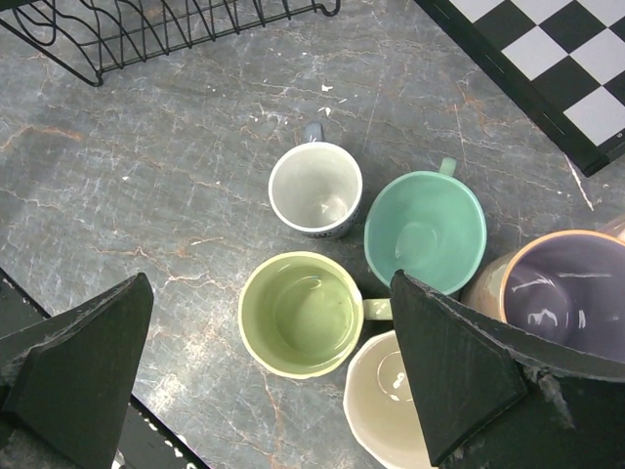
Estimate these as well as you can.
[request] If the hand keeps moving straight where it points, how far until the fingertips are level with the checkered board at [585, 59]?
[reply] roughly 9 inches
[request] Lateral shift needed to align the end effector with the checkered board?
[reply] right by 10 inches
